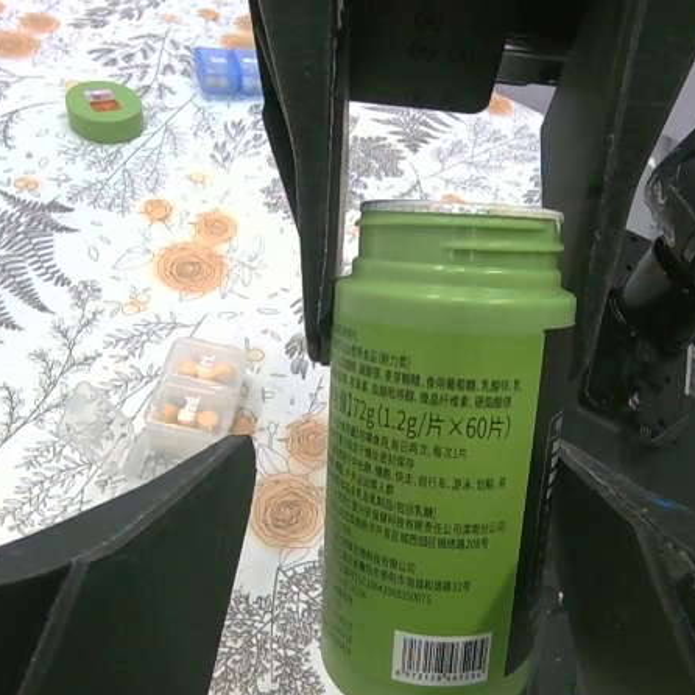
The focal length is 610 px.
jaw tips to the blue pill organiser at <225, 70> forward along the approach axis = 41.5 centimeters.
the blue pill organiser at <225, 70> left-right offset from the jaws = Left by 14.2 centimeters.
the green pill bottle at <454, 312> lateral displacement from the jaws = Right by 1.0 centimeters.
